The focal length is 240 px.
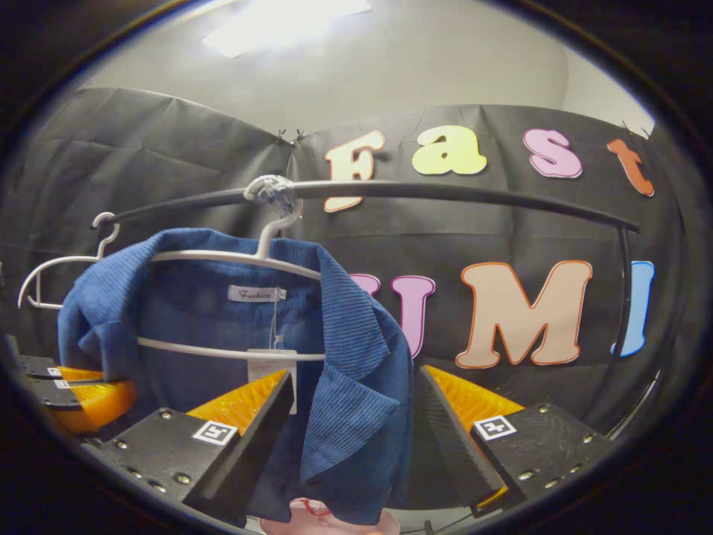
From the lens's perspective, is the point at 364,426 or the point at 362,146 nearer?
the point at 364,426

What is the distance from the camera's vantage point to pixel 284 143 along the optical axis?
1074 millimetres

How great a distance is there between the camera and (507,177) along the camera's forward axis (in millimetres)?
541

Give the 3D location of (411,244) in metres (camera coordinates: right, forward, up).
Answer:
(0.155, 0.649, 0.072)

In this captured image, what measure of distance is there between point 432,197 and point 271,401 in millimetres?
219

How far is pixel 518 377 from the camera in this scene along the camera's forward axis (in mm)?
436

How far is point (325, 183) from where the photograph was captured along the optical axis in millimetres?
208

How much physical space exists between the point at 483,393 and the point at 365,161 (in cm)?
88.0

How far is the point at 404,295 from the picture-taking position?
63.4 centimetres

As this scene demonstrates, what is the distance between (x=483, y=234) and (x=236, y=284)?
571mm

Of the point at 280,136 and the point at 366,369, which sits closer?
the point at 366,369

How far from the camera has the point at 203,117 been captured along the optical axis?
63.9 centimetres

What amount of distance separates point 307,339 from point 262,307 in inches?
2.17

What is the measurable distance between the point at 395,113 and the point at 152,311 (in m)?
1.089

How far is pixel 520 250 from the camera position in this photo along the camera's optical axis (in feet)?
1.602

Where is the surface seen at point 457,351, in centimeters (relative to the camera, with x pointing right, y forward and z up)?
(25.9, 53.1, -23.9)

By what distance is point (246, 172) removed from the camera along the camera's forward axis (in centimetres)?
85.6

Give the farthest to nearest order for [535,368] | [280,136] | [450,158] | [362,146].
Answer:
[280,136] → [362,146] → [450,158] → [535,368]

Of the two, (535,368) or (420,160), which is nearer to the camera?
(535,368)

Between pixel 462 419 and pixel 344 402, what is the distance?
0.126 meters

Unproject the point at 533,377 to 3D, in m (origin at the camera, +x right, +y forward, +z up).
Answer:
(0.451, 0.414, -0.310)

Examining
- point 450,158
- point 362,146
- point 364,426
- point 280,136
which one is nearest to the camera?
point 364,426

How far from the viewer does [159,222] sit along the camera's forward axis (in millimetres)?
580
